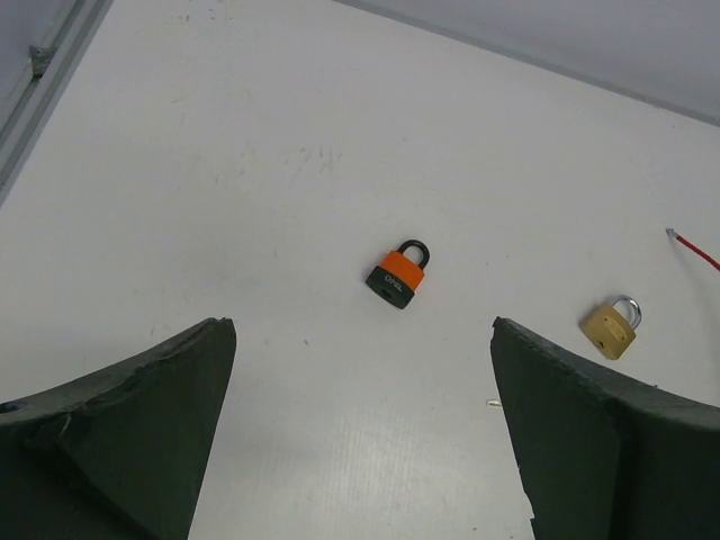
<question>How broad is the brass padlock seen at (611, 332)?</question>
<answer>I'd say 1.9 inches.</answer>
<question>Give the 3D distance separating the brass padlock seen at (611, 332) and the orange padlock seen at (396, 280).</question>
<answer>My estimate is 9.3 inches.</answer>
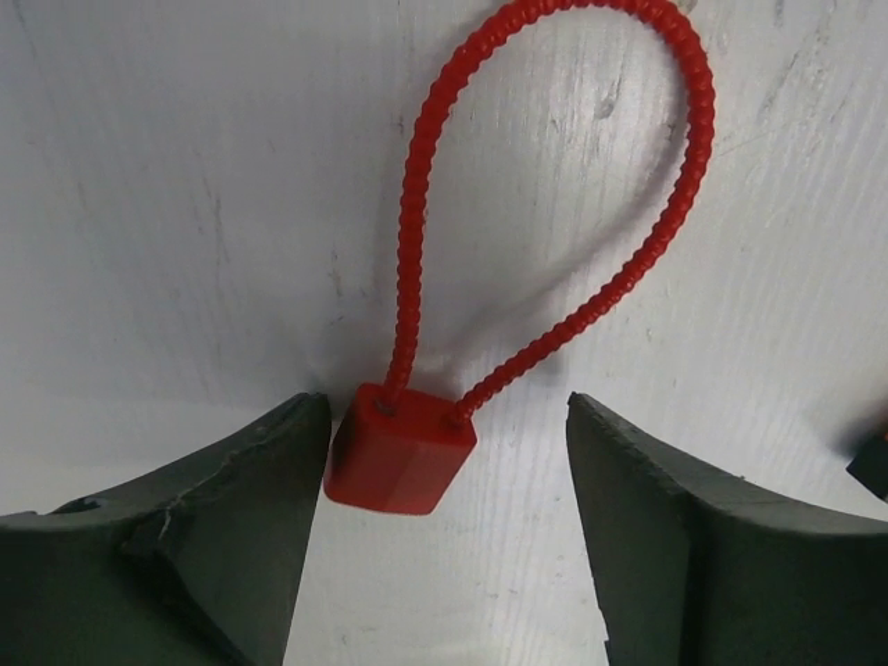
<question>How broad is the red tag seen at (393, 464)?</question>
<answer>I'd say 1.3 inches.</answer>
